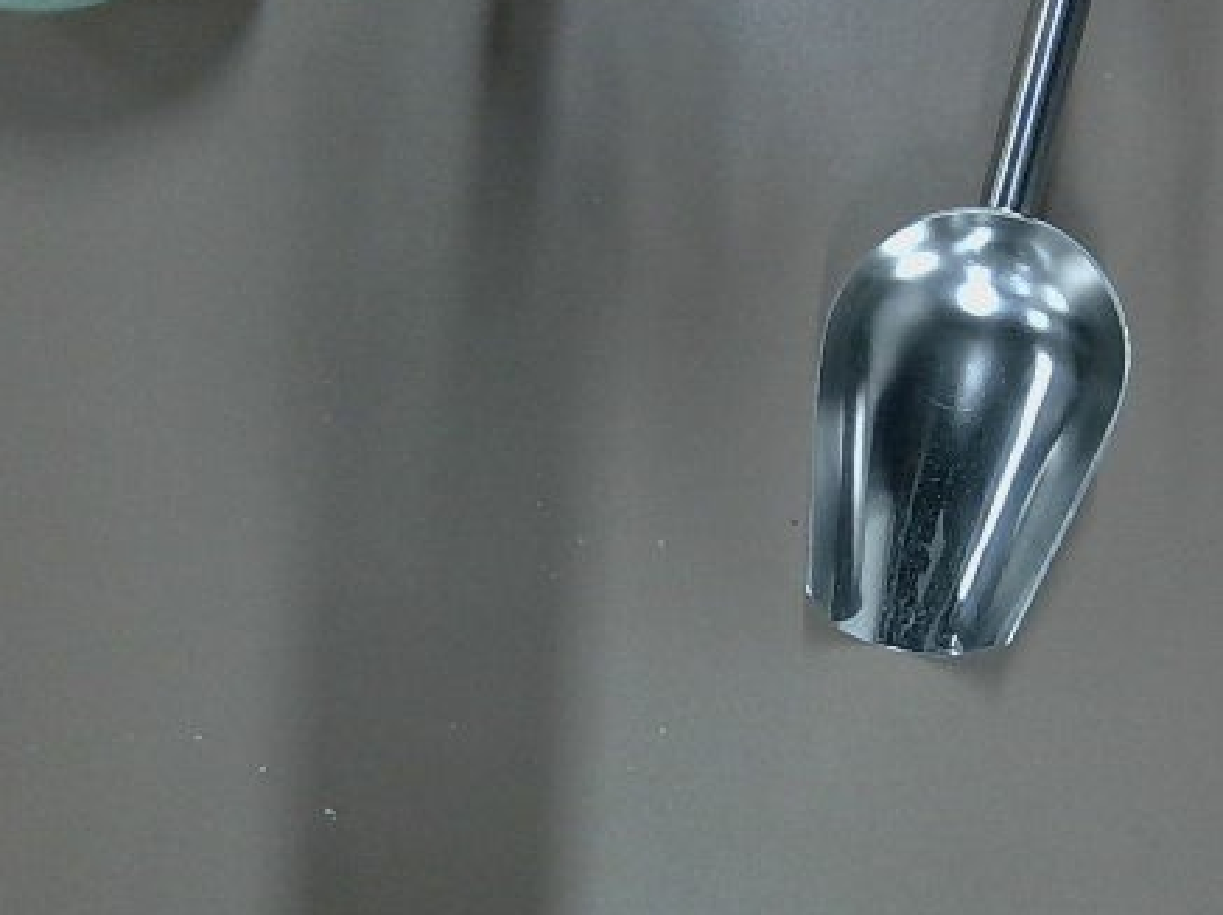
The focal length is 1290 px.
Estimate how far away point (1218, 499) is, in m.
0.452
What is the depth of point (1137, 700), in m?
0.447
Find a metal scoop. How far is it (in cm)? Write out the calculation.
Pixel: (972, 348)
Edges: (856, 271), (1115, 292)
Size in the image = √((1115 − 856)² + (292 − 271)²) = 260 px
True size ≈ 8.2 cm
Distance = focal length × true size / size in the image = 1290 × 8.2 / 260 = 40.7 cm
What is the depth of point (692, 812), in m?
0.440
